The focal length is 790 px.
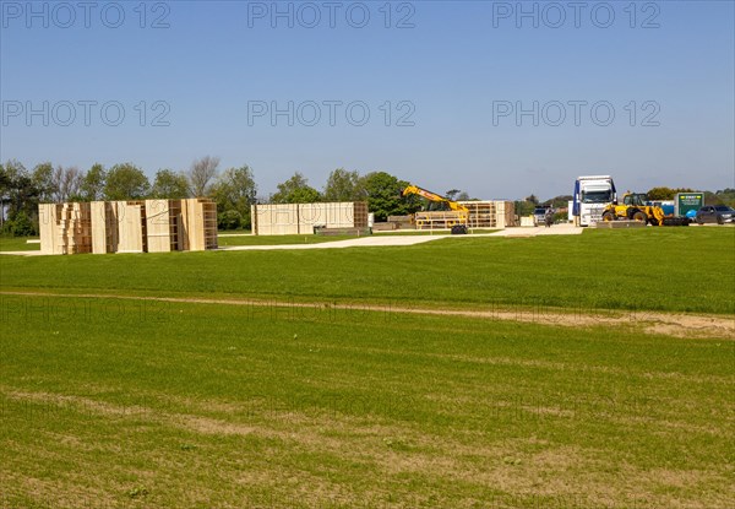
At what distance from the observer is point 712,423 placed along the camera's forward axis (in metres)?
9.12

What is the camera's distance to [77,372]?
41.1 feet

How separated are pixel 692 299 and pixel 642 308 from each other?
4.54 ft

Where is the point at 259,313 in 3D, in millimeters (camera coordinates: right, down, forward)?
(-2725, 1478, 19859)

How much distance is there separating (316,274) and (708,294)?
43.1 ft

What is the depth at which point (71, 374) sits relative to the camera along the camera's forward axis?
1234 centimetres

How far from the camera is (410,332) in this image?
53.2 ft

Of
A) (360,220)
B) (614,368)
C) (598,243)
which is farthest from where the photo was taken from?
(360,220)

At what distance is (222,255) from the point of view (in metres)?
37.3

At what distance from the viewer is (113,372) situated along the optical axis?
40.9ft

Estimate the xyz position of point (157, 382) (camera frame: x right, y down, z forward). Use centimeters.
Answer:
(-311, 188, 1168)

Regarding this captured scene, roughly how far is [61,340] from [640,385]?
10999mm

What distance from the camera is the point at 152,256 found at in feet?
127

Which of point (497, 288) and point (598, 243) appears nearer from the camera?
point (497, 288)

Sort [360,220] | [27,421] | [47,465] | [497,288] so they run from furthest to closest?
[360,220], [497,288], [27,421], [47,465]

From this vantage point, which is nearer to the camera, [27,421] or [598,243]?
[27,421]

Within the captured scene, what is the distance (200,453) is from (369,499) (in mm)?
2241

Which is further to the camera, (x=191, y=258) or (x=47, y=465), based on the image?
(x=191, y=258)

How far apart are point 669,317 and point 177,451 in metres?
13.0

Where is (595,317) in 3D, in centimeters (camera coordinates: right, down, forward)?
(522, 143, 1806)

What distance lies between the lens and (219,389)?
1117 cm

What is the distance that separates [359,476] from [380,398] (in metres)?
3.09

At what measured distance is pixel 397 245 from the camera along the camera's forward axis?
40312mm
